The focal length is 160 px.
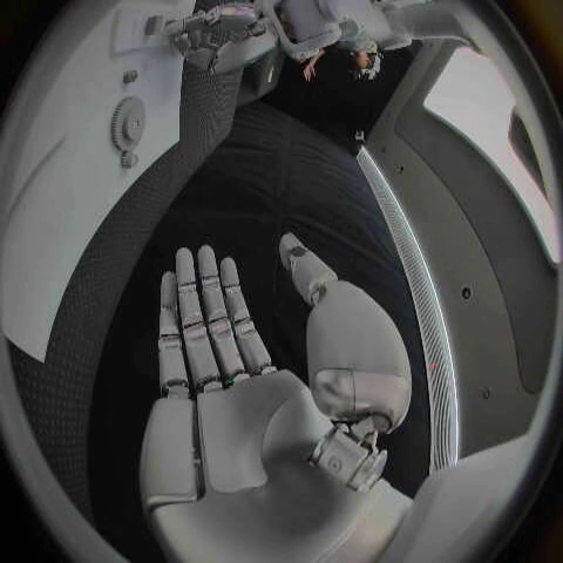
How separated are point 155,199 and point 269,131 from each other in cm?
167.5

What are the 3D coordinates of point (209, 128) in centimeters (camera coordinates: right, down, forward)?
(-20.8, -37.7, 37.6)

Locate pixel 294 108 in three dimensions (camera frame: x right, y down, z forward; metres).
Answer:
(0.267, -2.017, 1.781)

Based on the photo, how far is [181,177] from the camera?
1.105 ft

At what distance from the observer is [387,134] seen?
146.9cm

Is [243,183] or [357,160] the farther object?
[357,160]

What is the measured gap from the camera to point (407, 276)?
1312 mm

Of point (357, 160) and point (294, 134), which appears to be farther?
point (357, 160)

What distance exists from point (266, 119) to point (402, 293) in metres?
2.196

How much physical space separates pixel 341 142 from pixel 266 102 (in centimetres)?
126.4

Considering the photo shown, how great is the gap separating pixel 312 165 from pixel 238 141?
2.468 ft

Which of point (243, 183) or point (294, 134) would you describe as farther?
point (294, 134)

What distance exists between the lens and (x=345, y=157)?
1.913 metres

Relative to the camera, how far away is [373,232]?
1.387m

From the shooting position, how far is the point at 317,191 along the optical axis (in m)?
1.272

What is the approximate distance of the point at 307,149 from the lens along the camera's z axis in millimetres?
1555

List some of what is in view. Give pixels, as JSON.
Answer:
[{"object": "gear", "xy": [126, 122]}]

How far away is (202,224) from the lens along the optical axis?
796mm
